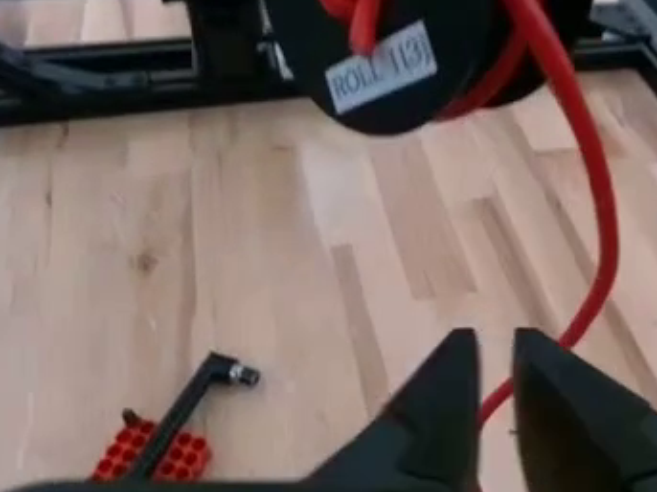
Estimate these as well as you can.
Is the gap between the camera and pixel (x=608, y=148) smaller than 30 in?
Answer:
Yes
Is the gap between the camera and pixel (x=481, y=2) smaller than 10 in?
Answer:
Yes
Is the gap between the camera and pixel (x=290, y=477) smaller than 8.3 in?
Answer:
No
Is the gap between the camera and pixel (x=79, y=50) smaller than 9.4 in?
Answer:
No
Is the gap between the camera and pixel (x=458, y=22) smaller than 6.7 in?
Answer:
Yes
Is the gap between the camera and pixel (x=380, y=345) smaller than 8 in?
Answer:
No
